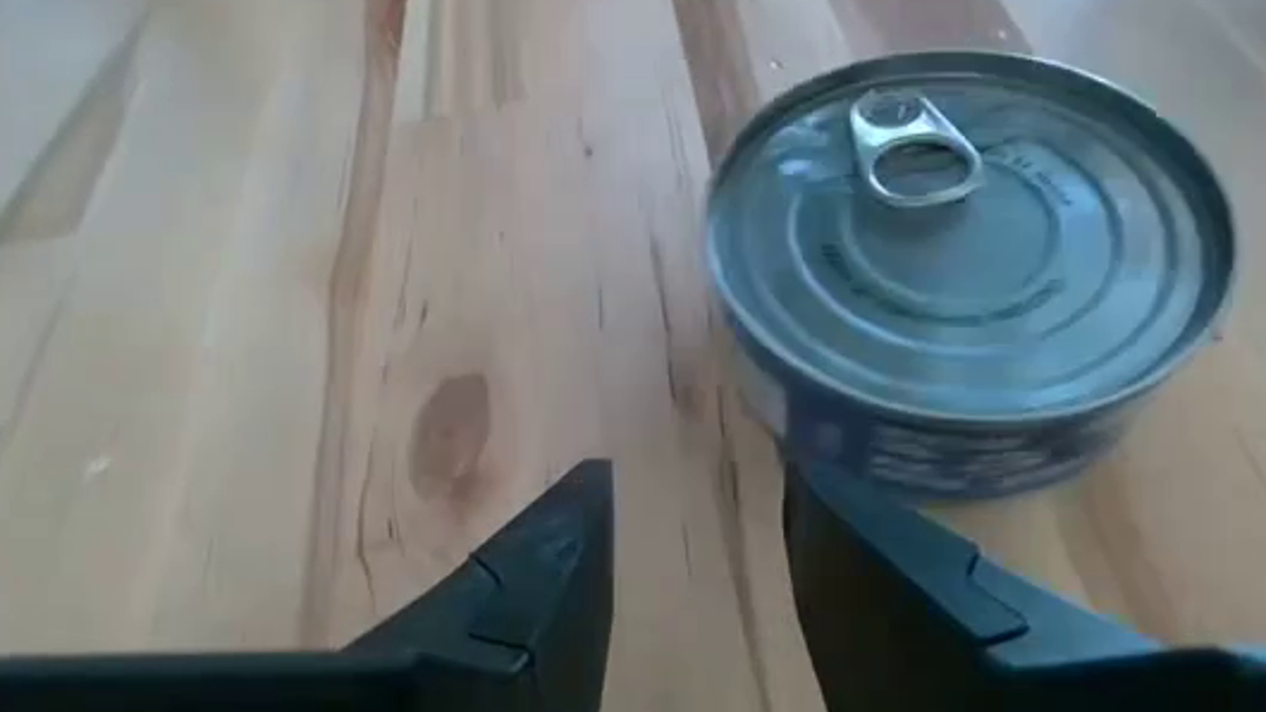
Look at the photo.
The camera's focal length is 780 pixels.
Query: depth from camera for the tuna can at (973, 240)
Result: 13.1 cm
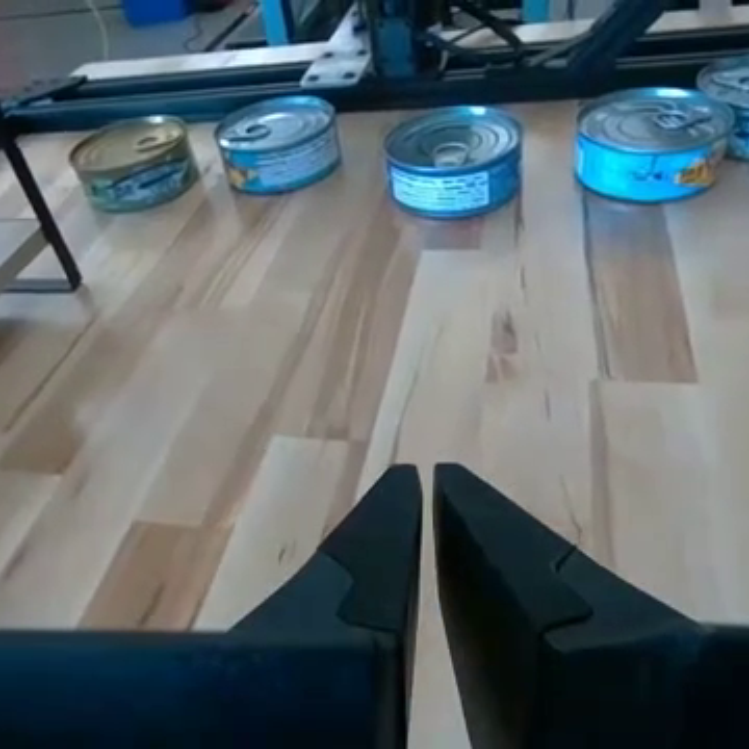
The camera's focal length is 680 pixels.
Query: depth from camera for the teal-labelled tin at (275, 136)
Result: 45.8 cm
